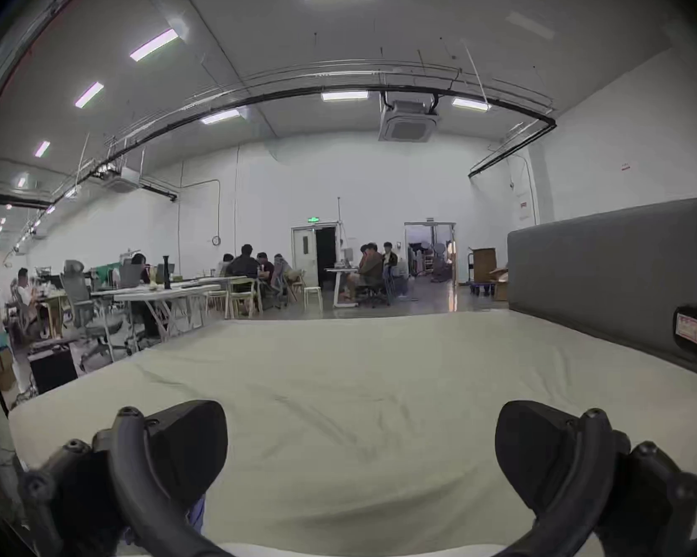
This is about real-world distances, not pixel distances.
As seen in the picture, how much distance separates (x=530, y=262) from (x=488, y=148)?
8.158 m

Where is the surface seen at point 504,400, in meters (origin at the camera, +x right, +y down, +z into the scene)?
(0.353, 0.278, 0.421)

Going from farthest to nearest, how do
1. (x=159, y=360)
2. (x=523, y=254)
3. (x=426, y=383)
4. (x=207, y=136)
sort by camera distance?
(x=207, y=136) > (x=523, y=254) > (x=159, y=360) > (x=426, y=383)

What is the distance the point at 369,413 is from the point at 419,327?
2.449 ft

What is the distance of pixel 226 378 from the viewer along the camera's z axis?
621 millimetres

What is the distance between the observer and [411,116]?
10.981ft

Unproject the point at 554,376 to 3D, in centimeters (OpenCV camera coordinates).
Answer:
(56.2, 26.6, 45.1)

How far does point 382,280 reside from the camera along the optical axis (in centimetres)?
451.1

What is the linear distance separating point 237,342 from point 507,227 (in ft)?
28.089

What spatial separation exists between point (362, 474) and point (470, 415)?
260 mm

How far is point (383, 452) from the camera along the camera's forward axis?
33.3 centimetres

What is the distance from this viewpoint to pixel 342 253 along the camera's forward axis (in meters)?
7.147

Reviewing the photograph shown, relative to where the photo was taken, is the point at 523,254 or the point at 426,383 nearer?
the point at 426,383

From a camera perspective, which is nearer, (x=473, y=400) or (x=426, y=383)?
(x=473, y=400)

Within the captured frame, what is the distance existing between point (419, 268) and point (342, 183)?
11.825 feet

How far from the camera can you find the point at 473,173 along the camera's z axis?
21.575 ft

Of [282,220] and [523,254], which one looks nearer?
[523,254]

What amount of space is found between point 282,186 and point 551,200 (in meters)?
8.694

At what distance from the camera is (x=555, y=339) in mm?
698

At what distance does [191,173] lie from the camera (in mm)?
7064

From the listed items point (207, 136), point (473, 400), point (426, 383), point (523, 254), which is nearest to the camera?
point (473, 400)

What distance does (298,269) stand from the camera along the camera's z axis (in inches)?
284.20

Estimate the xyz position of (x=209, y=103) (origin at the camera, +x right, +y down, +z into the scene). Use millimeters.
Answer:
(-3540, -4424, 4309)
